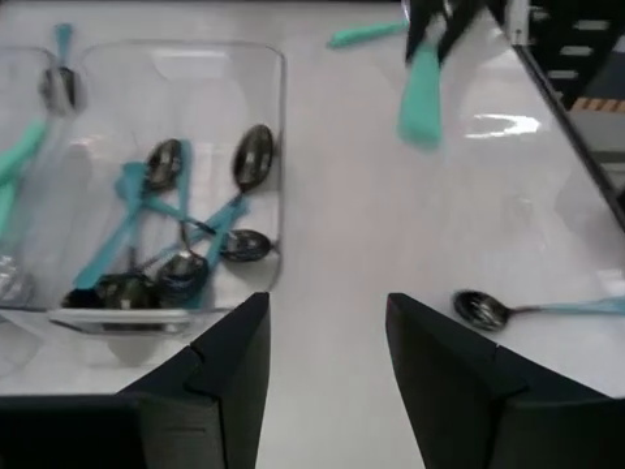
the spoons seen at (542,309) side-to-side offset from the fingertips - 18.3 centimetres to the right
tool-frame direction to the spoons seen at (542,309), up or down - down
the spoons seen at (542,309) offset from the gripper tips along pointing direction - 18.8 centimetres
